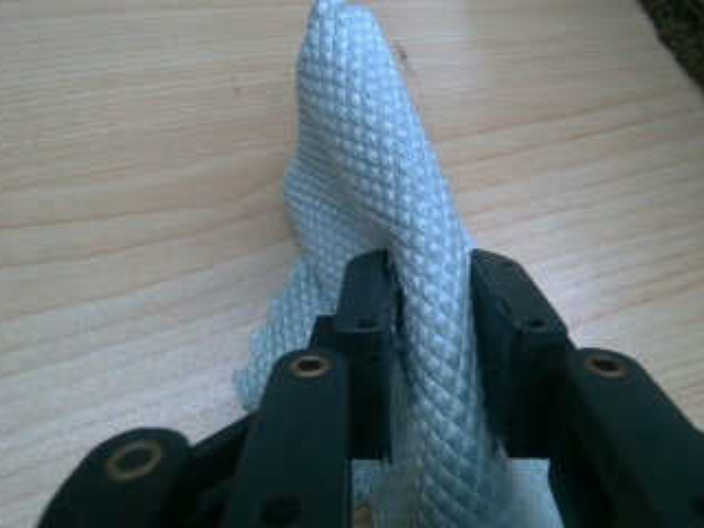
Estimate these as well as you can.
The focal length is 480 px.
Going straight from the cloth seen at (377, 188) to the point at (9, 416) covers 10.6 cm.
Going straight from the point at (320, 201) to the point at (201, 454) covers 7.3 cm.
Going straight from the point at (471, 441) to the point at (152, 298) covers 9.5 cm.
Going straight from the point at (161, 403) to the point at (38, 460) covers 2.9 cm.
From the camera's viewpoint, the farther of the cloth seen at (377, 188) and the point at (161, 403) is the point at (161, 403).
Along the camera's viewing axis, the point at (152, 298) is 13.5 cm out.
